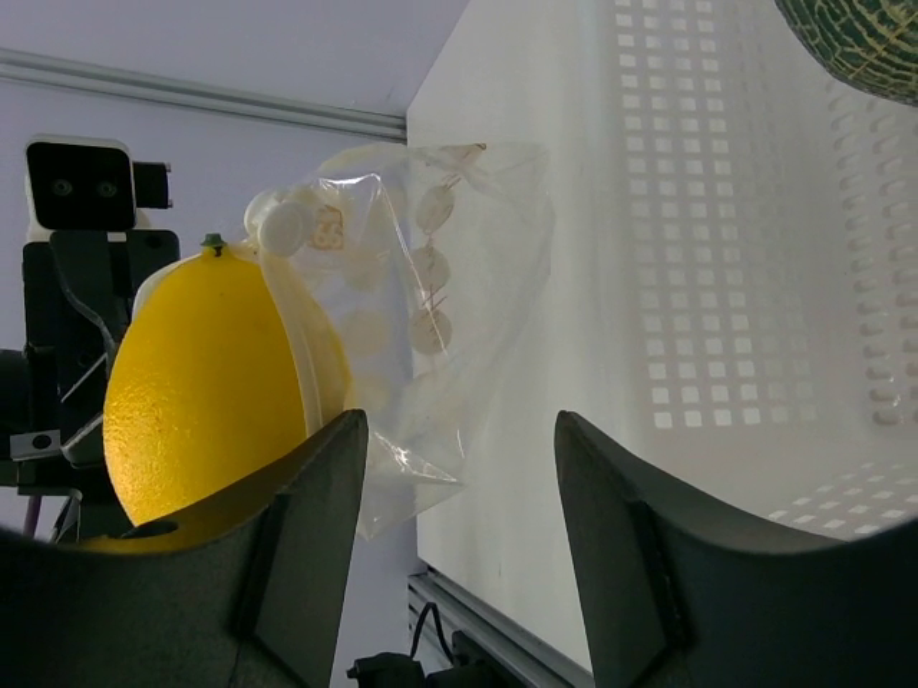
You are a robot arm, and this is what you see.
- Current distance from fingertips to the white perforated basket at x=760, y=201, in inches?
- 8.1 inches
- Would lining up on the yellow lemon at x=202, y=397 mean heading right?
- No
